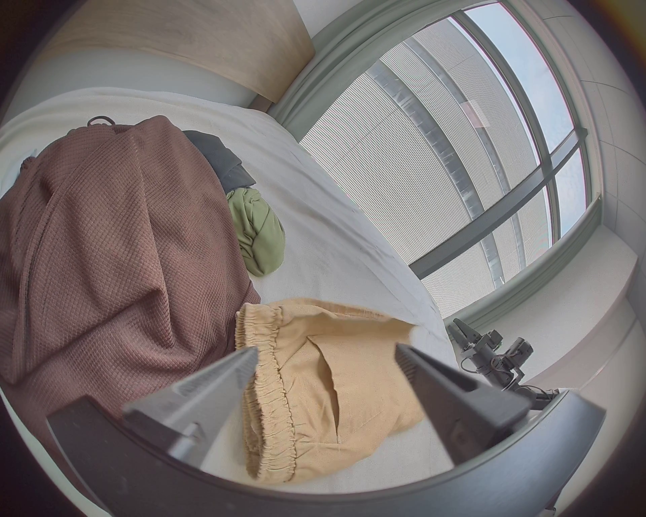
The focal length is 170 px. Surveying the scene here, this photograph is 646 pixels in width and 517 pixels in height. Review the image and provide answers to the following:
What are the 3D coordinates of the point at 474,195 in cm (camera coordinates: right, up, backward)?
(117.2, 48.8, -103.7)

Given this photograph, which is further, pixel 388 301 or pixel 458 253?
pixel 458 253

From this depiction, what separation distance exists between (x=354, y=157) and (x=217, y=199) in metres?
1.09

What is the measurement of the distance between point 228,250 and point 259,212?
0.226ft

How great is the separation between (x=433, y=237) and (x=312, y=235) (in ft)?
4.25

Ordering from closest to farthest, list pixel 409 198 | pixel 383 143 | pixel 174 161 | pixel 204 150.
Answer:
pixel 174 161 → pixel 204 150 → pixel 383 143 → pixel 409 198

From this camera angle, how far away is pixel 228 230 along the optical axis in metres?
0.18

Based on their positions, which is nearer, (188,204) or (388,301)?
(188,204)

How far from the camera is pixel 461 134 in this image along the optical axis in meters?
0.83

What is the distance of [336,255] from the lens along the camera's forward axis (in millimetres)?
409

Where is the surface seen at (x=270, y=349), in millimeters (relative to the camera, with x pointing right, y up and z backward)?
(-45, -78, -137)

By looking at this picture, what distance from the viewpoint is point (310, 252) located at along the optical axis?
1.108 feet

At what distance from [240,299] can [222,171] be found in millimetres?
166

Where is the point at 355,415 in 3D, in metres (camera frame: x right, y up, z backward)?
(0.034, -0.166, -0.144)

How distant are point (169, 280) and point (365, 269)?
0.46 metres

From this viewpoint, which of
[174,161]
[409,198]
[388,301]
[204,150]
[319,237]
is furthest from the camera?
[409,198]

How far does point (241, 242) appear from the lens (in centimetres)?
20.2

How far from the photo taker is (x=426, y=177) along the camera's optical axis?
3.394 feet

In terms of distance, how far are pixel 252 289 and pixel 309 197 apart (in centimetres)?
36.7

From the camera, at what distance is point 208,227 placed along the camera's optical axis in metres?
0.15

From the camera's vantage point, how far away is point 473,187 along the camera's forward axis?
39.67 inches

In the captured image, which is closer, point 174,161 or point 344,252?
point 174,161

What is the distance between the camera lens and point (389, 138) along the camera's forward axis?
936mm
